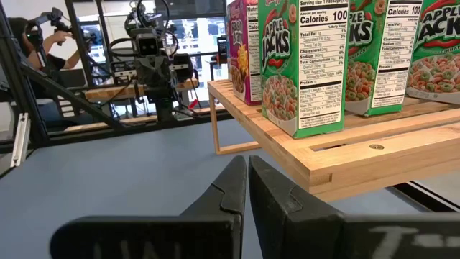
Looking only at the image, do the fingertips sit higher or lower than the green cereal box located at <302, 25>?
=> lower
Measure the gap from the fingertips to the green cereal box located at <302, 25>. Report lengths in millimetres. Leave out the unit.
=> 102
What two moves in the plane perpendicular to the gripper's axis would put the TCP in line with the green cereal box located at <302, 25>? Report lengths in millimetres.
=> 38 right; 65 up
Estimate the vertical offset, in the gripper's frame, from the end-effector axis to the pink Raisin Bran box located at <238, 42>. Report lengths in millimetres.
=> 54 up
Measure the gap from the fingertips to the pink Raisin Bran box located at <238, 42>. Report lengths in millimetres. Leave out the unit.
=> 195
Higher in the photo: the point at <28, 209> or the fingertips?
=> the fingertips
